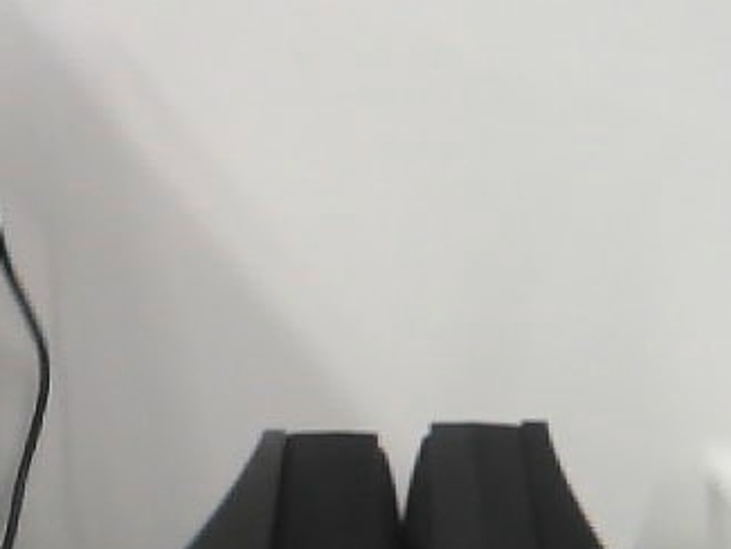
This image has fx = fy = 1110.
camera to the spot at pixel (x=86, y=541) distance pls
[m] No need to be exact. Tell me briefly.
Answer:
Looks like 0.82 metres.
Under 1.6 metres from the camera, the spot at pixel (x=453, y=331)?
Answer:
yes
What depth would a depth sensor at the camera report for the spot at pixel (x=37, y=401)? [m] No need to be exact. Tell me briefly.
Answer:
0.81 metres or so.
Find the real distance, not the image one, between the spot at pixel (x=576, y=246) and the spot at pixel (x=37, y=401). [m] No need to be exact. Tell me briefly.
Answer:
Roughly 0.41 metres.
How far back from the lens is the spot at pixel (x=392, y=327)? [m] No need to be exact. Tell me briefly.
Answer:
About 0.80 metres.
